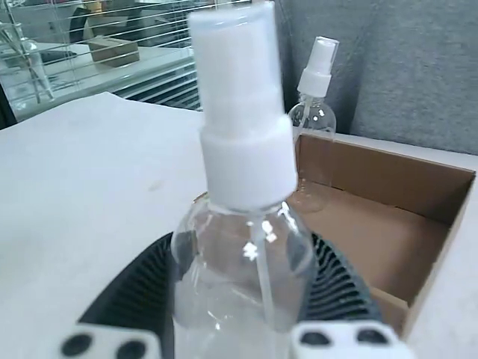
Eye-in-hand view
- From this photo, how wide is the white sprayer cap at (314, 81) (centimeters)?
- 1.8 cm
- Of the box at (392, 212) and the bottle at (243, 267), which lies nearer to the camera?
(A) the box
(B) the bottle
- B
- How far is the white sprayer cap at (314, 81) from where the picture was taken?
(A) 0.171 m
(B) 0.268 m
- B
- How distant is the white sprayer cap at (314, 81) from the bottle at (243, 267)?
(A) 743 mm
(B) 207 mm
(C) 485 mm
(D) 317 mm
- B
